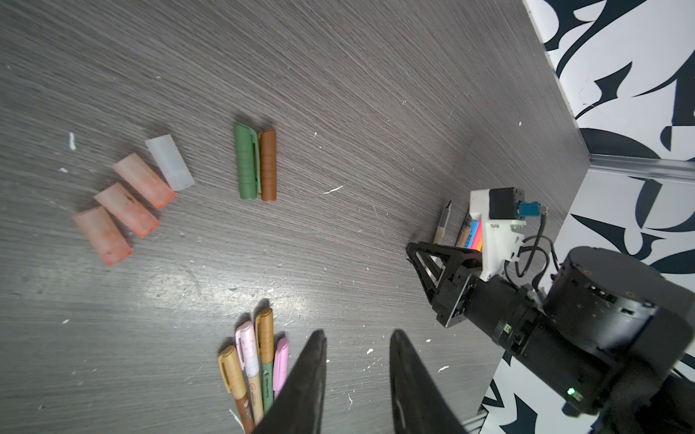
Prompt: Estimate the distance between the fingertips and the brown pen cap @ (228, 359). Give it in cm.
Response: 20.2

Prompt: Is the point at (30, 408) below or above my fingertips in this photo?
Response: below

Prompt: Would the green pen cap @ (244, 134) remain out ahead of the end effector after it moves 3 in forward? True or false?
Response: true

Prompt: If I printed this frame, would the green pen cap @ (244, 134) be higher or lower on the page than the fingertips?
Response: higher

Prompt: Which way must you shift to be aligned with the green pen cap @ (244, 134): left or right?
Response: left

